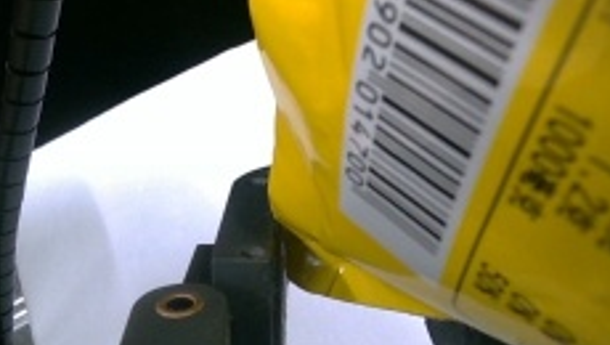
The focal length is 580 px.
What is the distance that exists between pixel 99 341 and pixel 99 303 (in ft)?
0.08

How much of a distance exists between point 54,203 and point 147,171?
0.06 meters

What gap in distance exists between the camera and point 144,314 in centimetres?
7.3

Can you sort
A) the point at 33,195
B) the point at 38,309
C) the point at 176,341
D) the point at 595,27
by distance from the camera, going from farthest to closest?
the point at 33,195
the point at 38,309
the point at 176,341
the point at 595,27

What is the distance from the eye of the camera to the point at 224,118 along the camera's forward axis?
374mm

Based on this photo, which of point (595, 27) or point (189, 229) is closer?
point (595, 27)

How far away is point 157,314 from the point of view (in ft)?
0.24

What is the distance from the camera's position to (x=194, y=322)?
71 mm

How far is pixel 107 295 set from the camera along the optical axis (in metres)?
0.29

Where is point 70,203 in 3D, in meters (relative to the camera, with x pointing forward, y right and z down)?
(0.354, -0.145, 0.019)

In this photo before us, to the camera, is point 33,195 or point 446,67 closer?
point 446,67

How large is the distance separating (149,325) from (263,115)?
299mm

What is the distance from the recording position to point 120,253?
1.021 feet

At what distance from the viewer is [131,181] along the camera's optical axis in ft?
1.16

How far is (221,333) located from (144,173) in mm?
299

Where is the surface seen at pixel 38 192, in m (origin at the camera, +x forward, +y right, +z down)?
(0.369, -0.172, 0.013)

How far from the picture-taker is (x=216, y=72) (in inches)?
16.30
